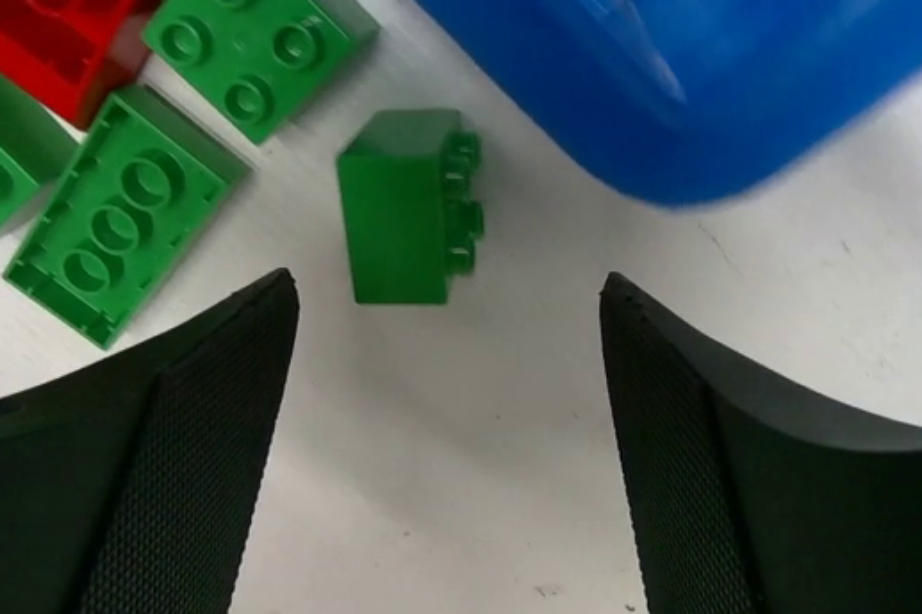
How wide does the long green brick located at (x=147, y=181) measure (centimeters)? Don't use digits. three centimetres
how far apart the long green brick located at (x=147, y=181) and the green lego located at (x=412, y=218)
Use centimeters. Don't use digits. seven centimetres
Is it the long green brick located at (x=147, y=181) or the green lego located at (x=412, y=218) that's closer to the camera? the green lego
